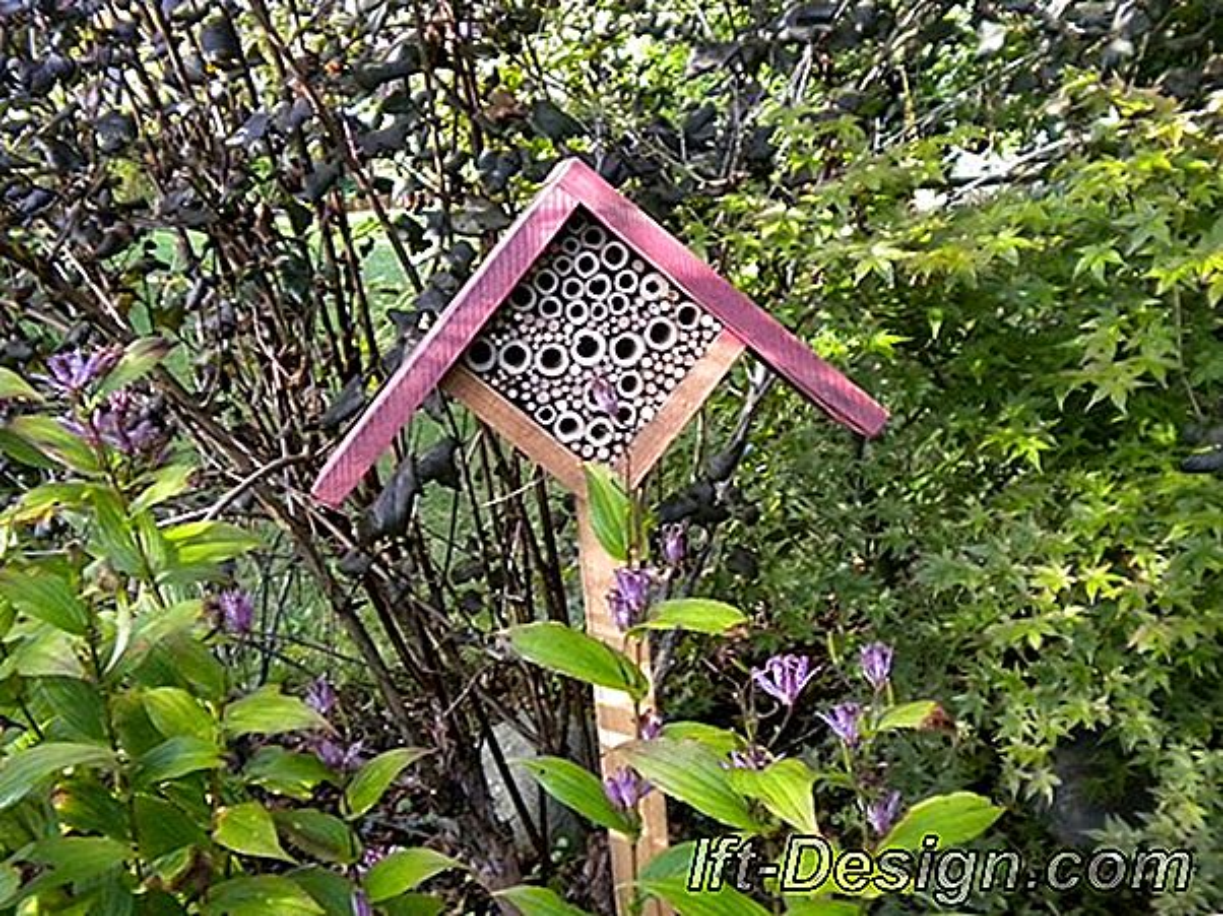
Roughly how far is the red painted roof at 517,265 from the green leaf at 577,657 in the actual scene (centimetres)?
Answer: 25.3 centimetres
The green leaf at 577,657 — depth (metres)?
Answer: 1.163 metres
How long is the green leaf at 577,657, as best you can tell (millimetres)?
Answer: 90 millimetres
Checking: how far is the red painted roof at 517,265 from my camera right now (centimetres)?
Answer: 123.8 centimetres
